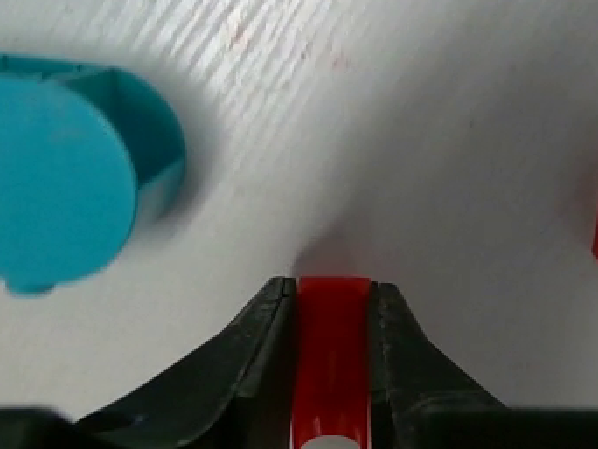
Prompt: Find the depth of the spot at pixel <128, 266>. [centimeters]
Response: Estimated at 16.4 centimeters.

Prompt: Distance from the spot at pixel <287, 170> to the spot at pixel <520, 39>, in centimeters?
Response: Close to 5.6 centimeters.

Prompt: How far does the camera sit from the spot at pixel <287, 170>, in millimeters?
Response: It's 152 millimeters away.

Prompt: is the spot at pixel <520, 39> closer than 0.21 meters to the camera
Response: Yes.

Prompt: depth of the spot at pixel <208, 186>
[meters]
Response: It's about 0.156 meters away.

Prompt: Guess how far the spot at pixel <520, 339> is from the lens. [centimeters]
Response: Estimated at 15.8 centimeters.

